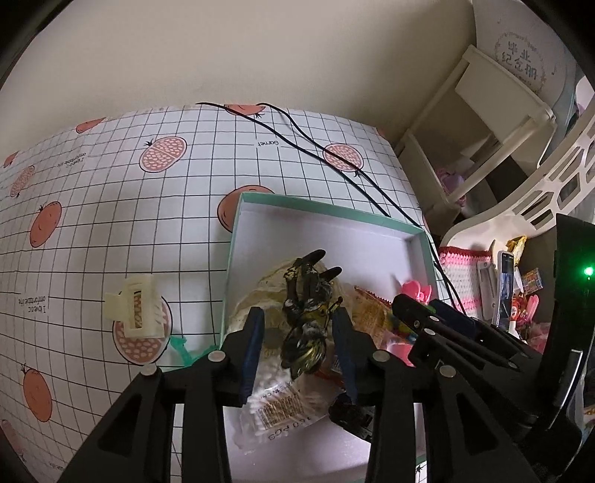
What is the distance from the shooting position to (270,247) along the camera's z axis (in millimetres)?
229

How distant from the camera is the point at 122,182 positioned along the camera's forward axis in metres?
0.211

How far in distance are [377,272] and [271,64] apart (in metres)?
0.366

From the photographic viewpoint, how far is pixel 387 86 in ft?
1.083

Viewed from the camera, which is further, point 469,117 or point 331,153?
point 469,117

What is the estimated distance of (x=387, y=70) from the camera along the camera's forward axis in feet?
0.973

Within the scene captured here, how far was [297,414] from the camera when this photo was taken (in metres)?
0.146

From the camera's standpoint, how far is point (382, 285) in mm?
248

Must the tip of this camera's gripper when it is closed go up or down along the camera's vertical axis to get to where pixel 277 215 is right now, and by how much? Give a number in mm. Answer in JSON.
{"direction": "up", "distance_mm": 78}

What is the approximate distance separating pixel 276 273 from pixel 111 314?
150 mm

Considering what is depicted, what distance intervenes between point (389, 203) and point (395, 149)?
27.2 cm

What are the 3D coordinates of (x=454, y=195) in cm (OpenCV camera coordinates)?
(28.3, -10.7, 32.9)

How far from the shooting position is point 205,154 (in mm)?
257

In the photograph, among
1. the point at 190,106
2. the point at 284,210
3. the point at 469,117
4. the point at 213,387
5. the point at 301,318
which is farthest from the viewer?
the point at 469,117

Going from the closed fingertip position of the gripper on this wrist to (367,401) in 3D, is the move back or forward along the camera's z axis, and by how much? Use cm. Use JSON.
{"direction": "back", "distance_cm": 6.5}

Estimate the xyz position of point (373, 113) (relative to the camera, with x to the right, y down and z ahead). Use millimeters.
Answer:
(164, -301, 394)

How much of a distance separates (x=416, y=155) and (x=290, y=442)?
533mm

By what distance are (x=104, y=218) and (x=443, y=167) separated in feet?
2.236

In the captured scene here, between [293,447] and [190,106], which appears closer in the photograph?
[293,447]

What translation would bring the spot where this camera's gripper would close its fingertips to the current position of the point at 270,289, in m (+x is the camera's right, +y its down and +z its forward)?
(-0.019, -0.008, 0.045)

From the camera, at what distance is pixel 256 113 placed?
1.025 feet

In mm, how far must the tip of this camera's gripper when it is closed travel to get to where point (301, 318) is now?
22

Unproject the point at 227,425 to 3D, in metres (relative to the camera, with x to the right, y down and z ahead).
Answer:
(-0.060, 0.148, 0.153)

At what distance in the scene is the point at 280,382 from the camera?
0.450 ft

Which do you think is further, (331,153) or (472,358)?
(331,153)

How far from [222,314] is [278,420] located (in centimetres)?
9.3

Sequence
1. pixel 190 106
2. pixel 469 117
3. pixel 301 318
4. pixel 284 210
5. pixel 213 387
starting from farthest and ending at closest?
pixel 469 117 > pixel 190 106 > pixel 284 210 > pixel 301 318 > pixel 213 387
